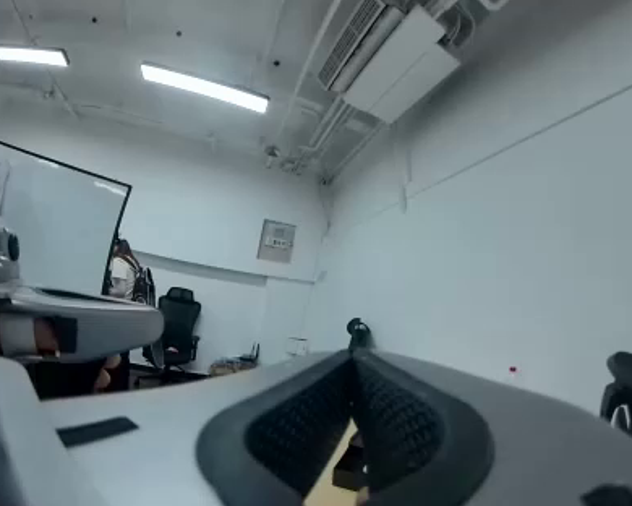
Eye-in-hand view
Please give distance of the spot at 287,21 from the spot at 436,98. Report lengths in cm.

160 centimeters.

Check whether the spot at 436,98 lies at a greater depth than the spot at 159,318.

Yes.

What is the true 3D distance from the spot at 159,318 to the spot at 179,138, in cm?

405 centimeters.

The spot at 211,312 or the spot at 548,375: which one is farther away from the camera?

The spot at 211,312.

